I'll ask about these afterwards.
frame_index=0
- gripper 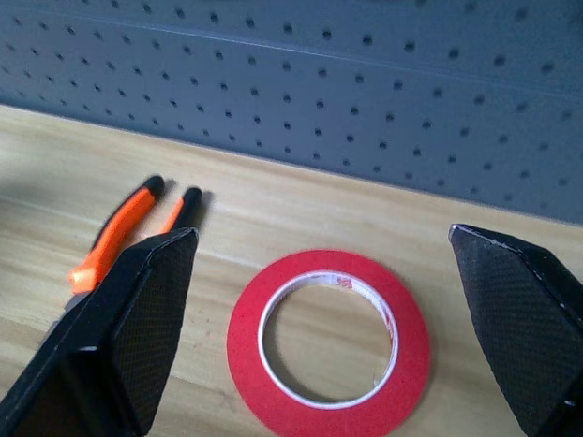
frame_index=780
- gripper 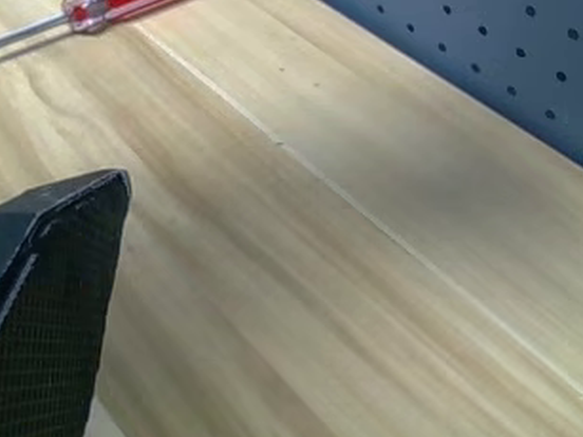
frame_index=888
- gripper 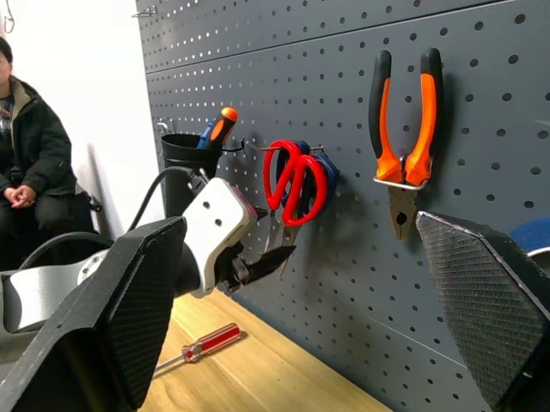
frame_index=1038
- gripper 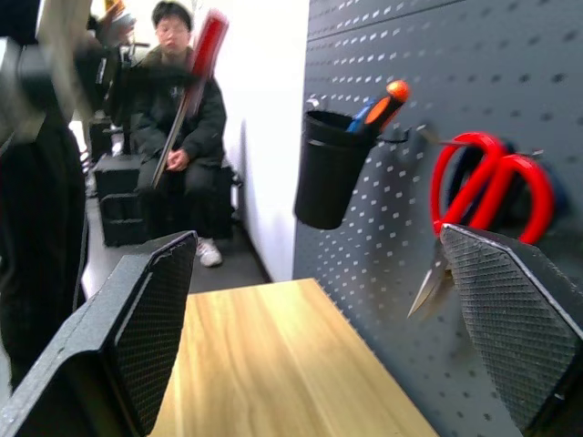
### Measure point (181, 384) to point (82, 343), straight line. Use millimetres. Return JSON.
{"result_mm": 391}

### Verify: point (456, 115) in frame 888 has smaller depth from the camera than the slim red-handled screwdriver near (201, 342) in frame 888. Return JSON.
{"result": true}

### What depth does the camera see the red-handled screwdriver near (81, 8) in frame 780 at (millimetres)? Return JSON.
{"result_mm": 433}

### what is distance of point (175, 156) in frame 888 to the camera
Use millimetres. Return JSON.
{"result_mm": 424}

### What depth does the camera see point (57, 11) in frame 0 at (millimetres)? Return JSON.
{"result_mm": 262}

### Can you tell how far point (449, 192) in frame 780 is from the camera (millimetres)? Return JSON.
{"result_mm": 353}

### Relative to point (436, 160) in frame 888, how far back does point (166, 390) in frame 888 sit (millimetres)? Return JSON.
{"result_mm": 134}

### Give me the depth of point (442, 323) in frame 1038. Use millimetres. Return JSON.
{"result_mm": 346}

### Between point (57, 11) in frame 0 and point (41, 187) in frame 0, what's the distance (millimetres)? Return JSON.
{"result_mm": 133}

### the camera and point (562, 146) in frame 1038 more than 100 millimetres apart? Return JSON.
{"result": true}

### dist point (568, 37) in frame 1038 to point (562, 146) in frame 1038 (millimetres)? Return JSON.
{"result_mm": 66}

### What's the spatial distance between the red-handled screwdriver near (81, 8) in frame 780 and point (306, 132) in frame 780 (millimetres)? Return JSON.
{"result_mm": 161}

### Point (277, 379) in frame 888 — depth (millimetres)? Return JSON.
{"result_mm": 423}

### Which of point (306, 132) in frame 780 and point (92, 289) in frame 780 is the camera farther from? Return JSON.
{"result": "point (306, 132) in frame 780"}

